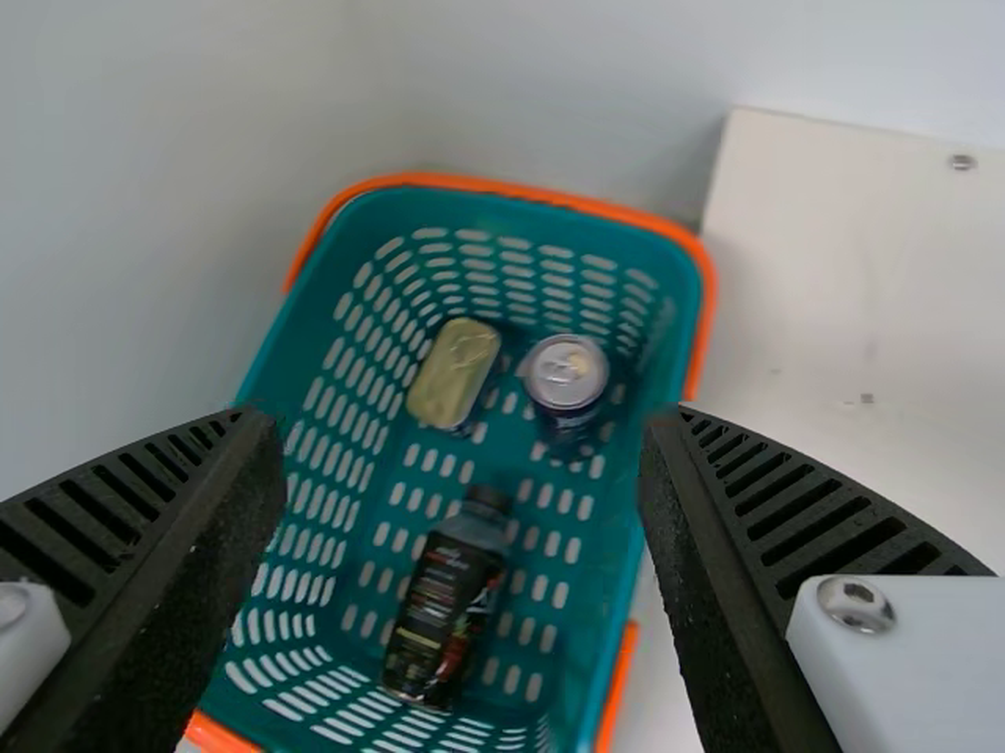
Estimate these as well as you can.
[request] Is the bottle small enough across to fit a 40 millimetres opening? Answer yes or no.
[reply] No.
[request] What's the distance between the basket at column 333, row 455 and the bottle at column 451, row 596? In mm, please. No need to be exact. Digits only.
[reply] 140
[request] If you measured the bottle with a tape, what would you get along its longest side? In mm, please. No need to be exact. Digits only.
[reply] 160
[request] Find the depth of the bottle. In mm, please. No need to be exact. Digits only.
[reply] 445
